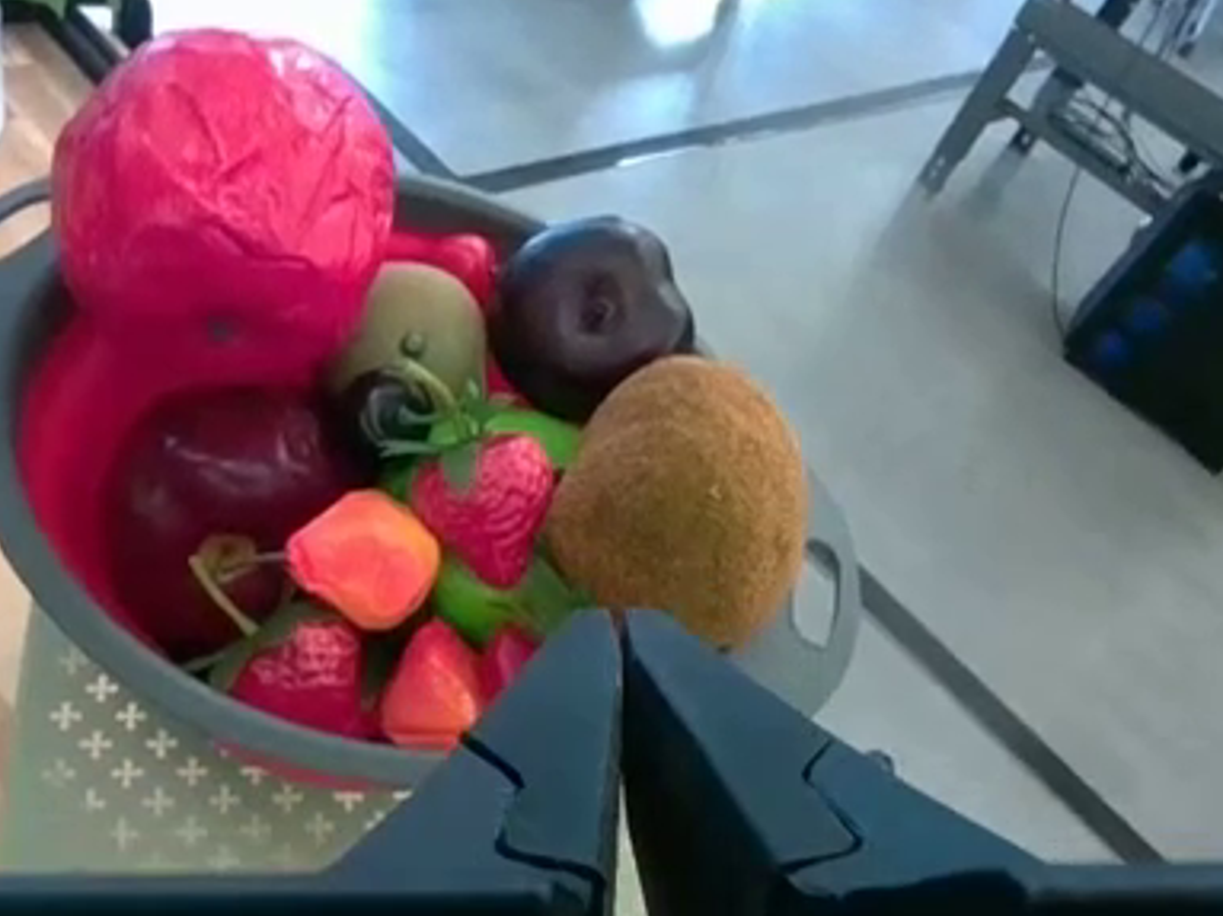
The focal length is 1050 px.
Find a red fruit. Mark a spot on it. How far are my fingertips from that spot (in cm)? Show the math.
Where the fingertips would meet: at (642, 665), depth ~ 10.9 cm
Red fruit: at (477, 509), depth ~ 23.0 cm
Forward = object depth - fingertip depth = 23.0 - 10.9 = 12.1 cm
Right of the fingertips ~ -2.5 cm
Down from the fingertips ~ -1.4 cm
Distance = sqrt(forward**2 + right**2 + down**2) = sqrt(12.1**2 + (-2.5)**2 + (-1.4)**2) = 12.4 cm
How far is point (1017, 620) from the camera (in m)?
1.90
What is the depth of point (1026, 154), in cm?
326.3
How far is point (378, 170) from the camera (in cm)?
24.7
